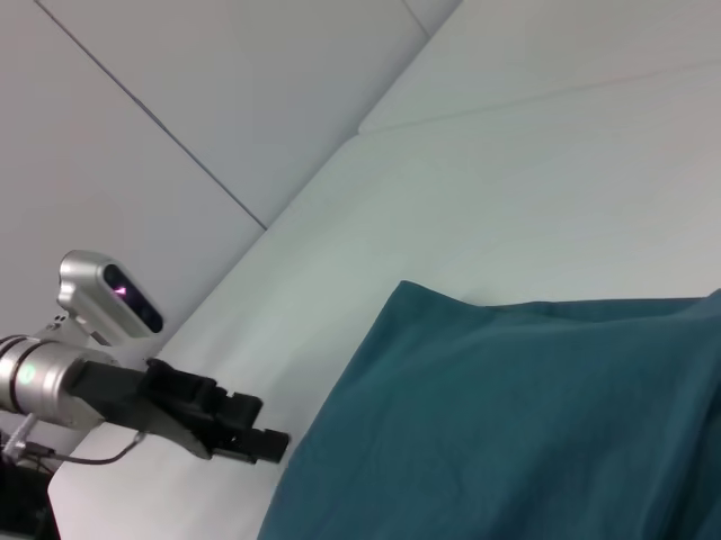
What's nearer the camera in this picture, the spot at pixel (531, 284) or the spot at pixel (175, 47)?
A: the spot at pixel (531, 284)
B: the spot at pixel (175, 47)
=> A
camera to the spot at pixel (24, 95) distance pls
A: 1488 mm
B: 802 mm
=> B
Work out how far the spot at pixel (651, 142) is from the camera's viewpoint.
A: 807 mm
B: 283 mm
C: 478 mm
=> C
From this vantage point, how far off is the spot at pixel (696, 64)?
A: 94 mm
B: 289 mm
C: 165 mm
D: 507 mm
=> D
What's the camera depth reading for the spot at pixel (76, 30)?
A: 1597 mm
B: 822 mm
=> B
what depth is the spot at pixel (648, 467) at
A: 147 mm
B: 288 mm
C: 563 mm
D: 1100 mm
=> B
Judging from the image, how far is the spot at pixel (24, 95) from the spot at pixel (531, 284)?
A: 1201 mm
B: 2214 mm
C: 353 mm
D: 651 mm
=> D
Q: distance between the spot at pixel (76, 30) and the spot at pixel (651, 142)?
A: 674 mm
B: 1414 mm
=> A
